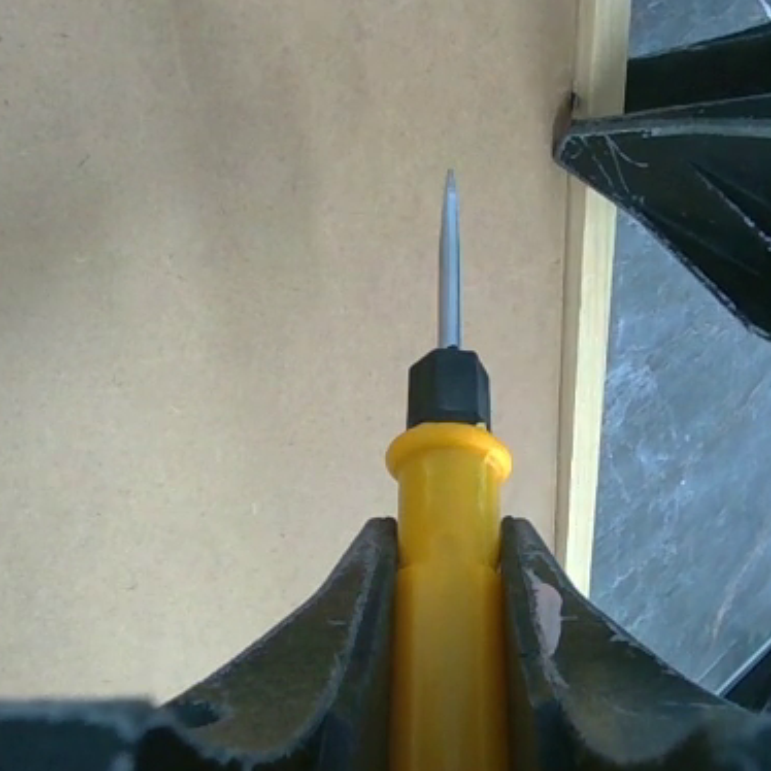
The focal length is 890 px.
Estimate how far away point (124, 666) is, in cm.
21.6
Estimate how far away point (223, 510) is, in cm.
21.9
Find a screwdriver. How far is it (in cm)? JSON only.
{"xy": [450, 462], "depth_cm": 13.2}
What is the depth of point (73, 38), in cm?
15.7
